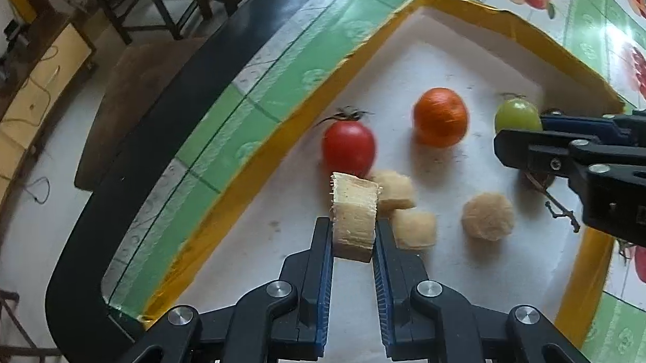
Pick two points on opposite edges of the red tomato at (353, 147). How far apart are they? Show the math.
Actual size ≈ 2.9 cm
Edge pixels: (322, 142), (375, 152)
Apparent size = √((375 - 322)² + (152 - 142)²) = 54 px
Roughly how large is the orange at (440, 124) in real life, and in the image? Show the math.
Actual size ≈ 3.6 cm
Edge pixels: (440, 87), (440, 147)
Apparent size = 147 - 87 = 60 px
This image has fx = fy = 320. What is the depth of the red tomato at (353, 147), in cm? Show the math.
Distance = focal length · actual size / apparent size = 320 · 2.9 / 54 = 17.2 cm
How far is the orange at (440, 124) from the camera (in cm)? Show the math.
Distance = focal length · actual size / apparent size = 320 · 3.6 / 60 = 19.2 cm
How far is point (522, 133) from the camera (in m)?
0.129
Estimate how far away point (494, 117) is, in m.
0.212
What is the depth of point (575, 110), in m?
0.216
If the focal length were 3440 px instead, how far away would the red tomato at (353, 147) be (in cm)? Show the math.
Distance = focal length · actual size / apparent size = 3440 · 2.9 / 54 = 184.7 cm
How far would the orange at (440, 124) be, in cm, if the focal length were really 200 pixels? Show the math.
Distance = focal length · actual size / apparent size = 200 · 3.6 / 60 = 12.0 cm
